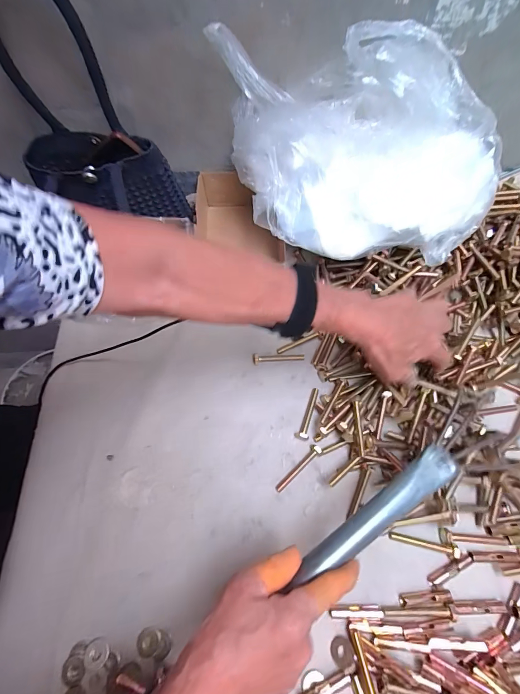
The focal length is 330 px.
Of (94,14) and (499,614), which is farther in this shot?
(94,14)

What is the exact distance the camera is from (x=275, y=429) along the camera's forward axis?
395mm

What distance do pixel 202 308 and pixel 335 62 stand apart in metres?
0.344

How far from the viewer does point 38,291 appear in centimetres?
15.9

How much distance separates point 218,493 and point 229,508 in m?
0.019

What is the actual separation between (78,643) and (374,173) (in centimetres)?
60.2

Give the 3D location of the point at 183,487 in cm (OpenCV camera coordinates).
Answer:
(-8.5, 15.5, 36.5)

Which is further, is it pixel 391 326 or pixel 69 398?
pixel 69 398

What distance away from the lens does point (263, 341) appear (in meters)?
0.437

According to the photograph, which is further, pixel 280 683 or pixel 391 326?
pixel 391 326

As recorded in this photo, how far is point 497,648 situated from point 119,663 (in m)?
0.342

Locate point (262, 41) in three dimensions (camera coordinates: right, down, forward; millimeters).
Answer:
(3, -360, 390)

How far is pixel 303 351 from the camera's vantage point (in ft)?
1.440

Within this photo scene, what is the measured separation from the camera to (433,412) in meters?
0.385

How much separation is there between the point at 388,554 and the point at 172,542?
0.225 metres

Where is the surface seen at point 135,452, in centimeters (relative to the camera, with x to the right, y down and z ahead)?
(-14.3, 12.2, 38.0)

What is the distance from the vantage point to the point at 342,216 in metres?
0.429

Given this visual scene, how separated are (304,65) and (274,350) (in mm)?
357

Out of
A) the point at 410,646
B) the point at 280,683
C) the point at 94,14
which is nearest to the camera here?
the point at 280,683

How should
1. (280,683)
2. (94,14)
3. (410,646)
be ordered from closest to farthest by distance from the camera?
(280,683)
(410,646)
(94,14)

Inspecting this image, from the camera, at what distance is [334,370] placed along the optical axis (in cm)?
42.4

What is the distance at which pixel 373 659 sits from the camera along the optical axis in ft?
0.980

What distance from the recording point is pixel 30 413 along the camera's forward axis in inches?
17.85
